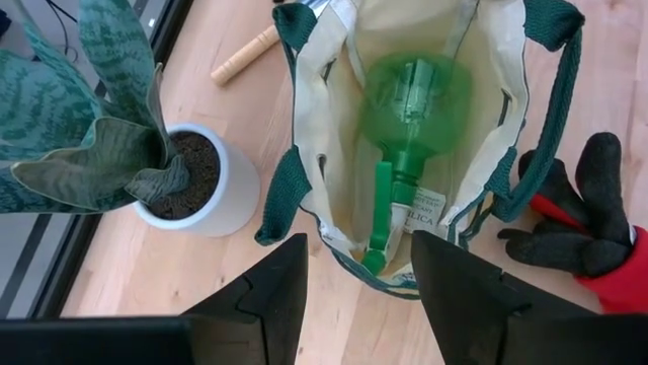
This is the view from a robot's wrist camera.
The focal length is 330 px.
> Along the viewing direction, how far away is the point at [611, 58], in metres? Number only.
0.301
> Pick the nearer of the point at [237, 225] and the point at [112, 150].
point at [112, 150]
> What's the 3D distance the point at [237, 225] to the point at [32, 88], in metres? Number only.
0.182
